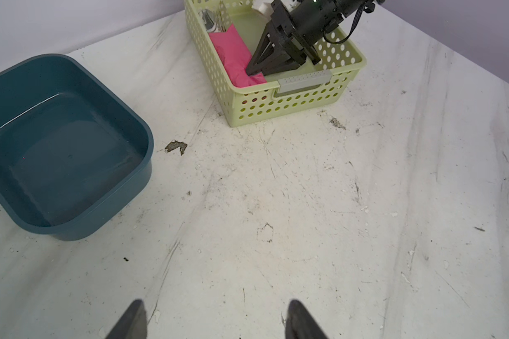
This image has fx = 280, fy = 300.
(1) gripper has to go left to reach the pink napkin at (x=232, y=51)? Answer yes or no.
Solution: no
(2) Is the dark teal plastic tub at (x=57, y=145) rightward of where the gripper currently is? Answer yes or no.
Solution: no
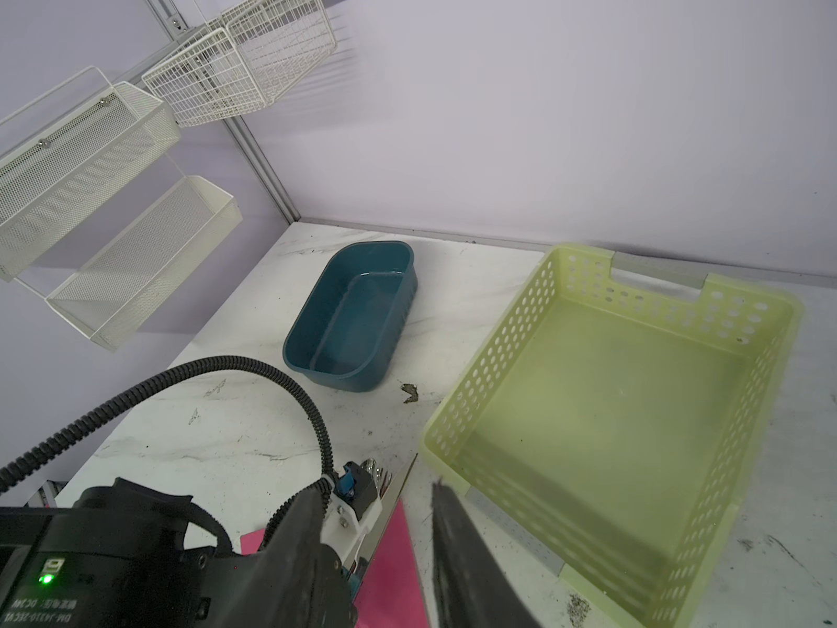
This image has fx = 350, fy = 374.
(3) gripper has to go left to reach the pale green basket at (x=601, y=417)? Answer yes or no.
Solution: no
